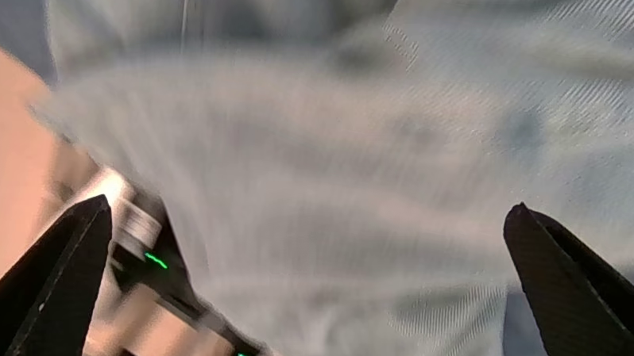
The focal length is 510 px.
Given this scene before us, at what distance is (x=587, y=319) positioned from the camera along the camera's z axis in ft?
0.286

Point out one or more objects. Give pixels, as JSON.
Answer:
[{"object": "trousers", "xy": [330, 166]}]

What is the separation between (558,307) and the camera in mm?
96

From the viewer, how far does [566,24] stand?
0.181 metres

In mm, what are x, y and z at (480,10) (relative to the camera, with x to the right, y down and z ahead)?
(56, -58, 189)

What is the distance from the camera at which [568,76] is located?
18.7 centimetres

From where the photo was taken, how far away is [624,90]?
0.608ft

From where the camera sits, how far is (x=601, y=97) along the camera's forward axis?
0.616ft

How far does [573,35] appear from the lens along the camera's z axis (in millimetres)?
182

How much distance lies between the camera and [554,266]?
0.099 meters
